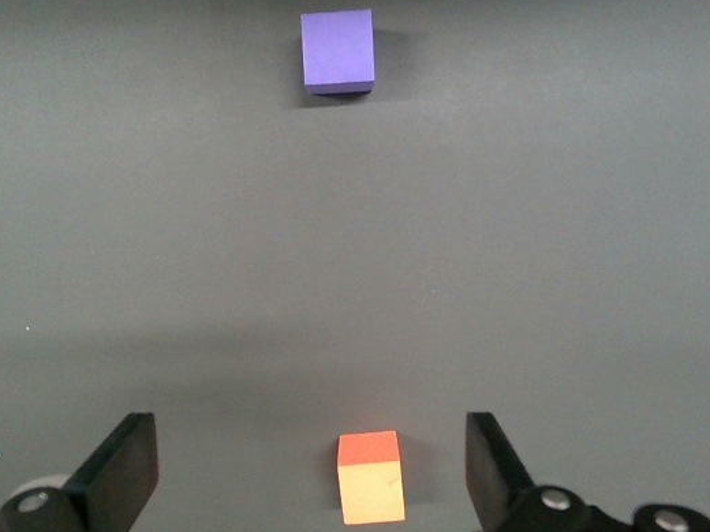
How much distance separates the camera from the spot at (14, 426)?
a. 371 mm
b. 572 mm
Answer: b
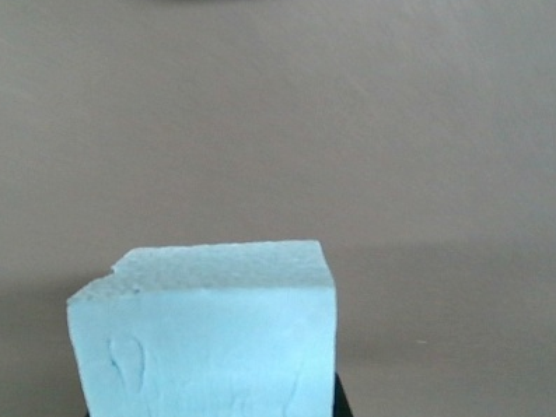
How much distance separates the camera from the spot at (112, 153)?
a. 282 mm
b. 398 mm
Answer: a
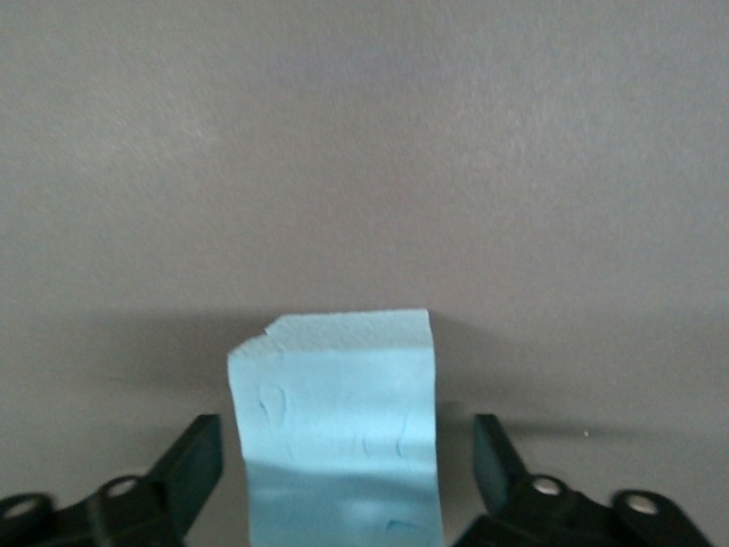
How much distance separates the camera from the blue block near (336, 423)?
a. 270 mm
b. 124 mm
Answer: b
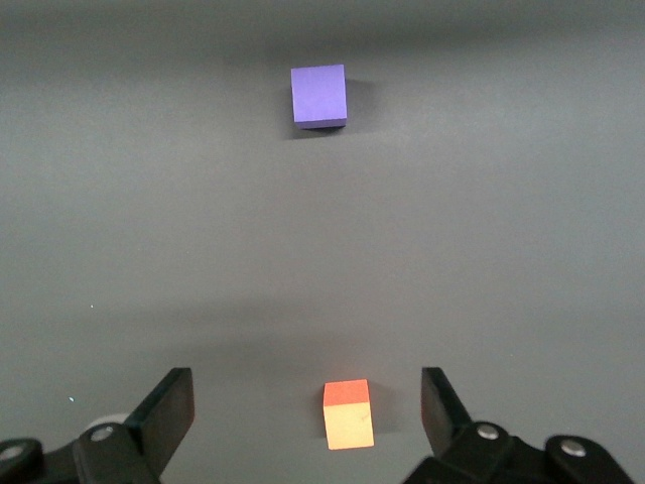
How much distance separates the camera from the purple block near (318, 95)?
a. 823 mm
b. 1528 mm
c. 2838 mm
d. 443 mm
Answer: d
